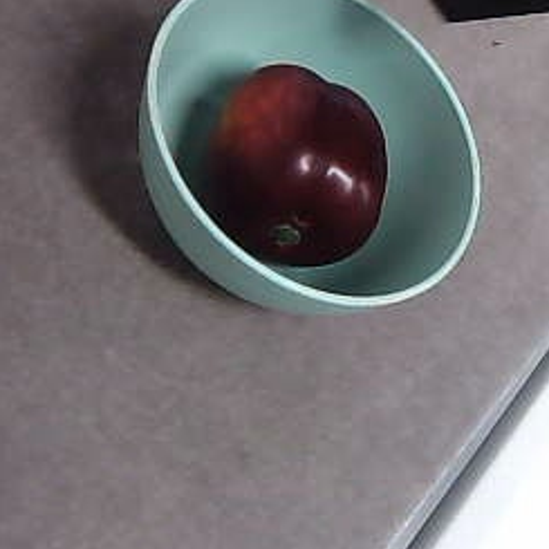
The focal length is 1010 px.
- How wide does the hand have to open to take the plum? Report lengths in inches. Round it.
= 2
